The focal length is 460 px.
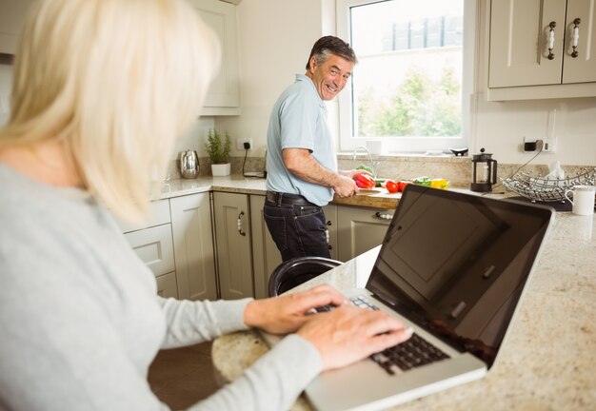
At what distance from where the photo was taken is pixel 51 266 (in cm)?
52

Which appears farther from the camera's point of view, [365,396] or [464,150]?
[464,150]

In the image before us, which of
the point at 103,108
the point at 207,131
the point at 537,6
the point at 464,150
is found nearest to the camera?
the point at 103,108

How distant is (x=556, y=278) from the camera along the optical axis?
1.09 metres

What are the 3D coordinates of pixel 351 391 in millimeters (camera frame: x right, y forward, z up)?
(75, 642, -259)

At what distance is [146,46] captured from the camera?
578 millimetres

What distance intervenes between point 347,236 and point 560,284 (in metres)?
1.40

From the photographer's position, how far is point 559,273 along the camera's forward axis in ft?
3.69

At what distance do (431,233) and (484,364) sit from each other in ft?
0.95

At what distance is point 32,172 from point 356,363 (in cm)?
53

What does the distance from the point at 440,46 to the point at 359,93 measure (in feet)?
1.95

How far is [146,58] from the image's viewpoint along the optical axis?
1.90ft

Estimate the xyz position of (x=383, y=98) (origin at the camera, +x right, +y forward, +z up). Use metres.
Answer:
(0.55, 3.00, 0.69)

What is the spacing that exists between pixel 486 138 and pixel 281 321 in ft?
6.81

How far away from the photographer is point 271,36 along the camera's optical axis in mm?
3195

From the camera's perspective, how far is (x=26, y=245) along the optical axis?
0.52 metres

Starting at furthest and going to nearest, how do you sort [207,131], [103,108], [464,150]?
1. [207,131]
2. [464,150]
3. [103,108]

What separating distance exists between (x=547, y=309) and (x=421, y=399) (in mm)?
431

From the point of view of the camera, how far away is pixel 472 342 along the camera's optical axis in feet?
2.40

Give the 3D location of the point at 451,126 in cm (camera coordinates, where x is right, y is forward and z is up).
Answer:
(92, 278, 48)

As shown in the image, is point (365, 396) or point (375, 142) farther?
point (375, 142)

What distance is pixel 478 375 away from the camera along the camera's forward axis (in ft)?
2.24

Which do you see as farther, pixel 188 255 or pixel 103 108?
pixel 188 255
